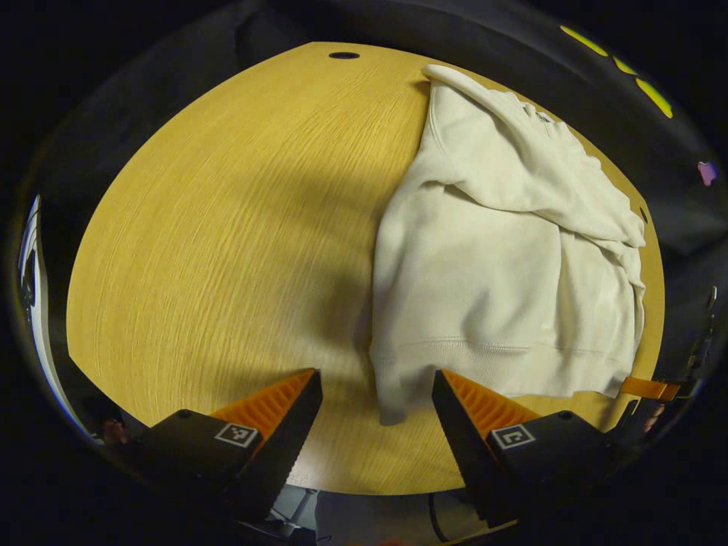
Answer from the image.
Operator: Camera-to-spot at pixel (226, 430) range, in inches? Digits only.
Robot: 2.2
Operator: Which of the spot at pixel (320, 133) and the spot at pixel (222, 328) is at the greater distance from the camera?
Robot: spot at pixel (320, 133)
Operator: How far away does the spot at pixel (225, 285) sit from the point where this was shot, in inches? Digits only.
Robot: 4.9
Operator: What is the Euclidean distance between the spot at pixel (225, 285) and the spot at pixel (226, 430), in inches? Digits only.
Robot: 3.6
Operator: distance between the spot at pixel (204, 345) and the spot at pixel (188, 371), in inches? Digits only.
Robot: 1.1
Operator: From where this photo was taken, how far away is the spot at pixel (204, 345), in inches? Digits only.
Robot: 4.7
